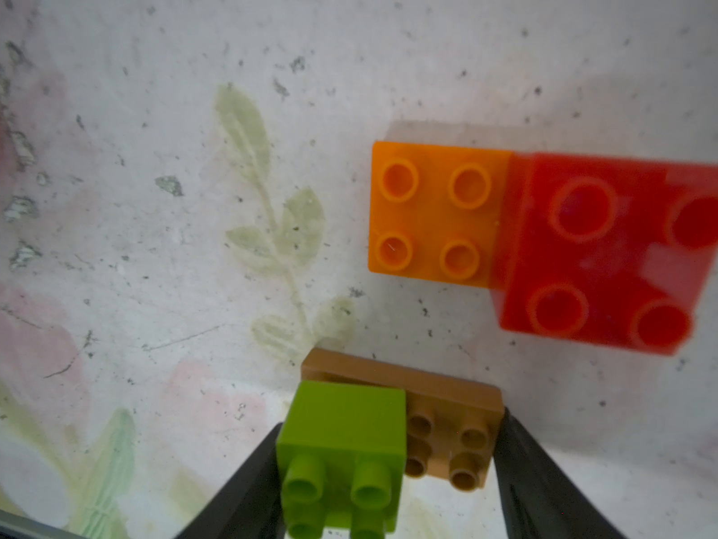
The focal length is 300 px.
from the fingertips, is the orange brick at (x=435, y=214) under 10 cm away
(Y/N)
Y
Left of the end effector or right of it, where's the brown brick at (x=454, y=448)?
right
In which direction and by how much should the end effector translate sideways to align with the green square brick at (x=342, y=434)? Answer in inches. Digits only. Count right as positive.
-0.5
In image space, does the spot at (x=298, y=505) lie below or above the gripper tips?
below
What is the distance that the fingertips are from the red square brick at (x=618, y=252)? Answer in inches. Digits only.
3.1
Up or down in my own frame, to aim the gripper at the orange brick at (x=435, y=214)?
up
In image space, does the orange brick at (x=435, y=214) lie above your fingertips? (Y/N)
Y
